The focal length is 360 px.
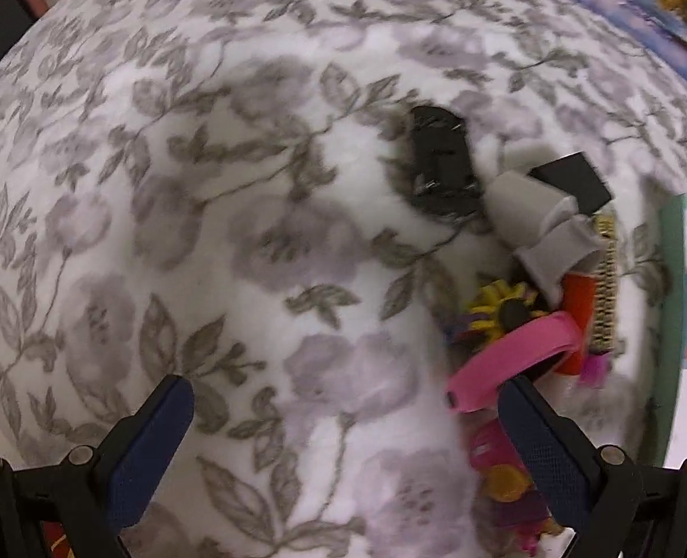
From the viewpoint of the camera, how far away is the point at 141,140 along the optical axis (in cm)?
20.8

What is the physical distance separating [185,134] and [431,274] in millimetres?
178

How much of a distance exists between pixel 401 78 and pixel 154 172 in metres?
0.177

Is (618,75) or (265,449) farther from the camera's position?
(618,75)

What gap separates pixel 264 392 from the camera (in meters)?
0.171

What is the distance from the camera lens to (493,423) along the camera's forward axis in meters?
0.149

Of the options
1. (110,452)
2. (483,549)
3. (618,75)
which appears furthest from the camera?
(618,75)

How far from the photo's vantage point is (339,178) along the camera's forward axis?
20.0cm

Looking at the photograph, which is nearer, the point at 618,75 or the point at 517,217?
the point at 517,217

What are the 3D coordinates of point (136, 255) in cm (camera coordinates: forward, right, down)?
(18.8, -12.2, -1.4)

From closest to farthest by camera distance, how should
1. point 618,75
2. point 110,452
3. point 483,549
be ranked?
point 110,452 < point 483,549 < point 618,75

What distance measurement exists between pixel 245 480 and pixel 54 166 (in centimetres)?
26.3

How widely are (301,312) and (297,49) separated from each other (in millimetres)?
190

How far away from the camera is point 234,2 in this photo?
0.251 meters

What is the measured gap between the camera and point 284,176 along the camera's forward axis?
200 millimetres

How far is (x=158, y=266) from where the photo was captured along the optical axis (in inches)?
7.34

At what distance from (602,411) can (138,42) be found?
46.1 cm

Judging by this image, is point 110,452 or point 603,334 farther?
point 603,334

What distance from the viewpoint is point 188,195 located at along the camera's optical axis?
19.7 centimetres

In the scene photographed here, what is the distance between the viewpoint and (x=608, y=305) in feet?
0.505

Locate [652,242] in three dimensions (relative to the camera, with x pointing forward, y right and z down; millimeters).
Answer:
(193, 228, -26)

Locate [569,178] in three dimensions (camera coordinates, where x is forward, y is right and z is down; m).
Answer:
(0.173, 0.130, -0.058)

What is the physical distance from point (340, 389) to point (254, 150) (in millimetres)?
146
